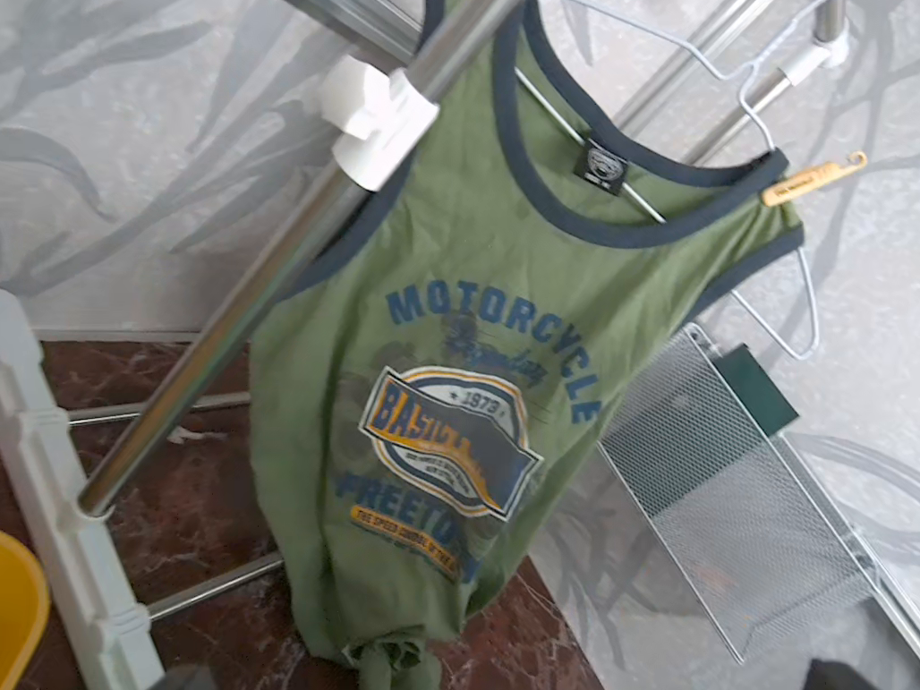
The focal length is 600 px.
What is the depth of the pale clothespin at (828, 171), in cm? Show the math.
True size ≈ 8.7 cm
Edges: (762, 198), (866, 156)
Apparent size = sqrt((866 - 762)^2 + (198 - 156)^2) = 112 px
Distance = focal length * true size / apparent size = 600 * 8.7 / 112 = 46.6 cm
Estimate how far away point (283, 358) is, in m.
0.519
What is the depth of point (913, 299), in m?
0.716
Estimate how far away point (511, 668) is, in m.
0.711
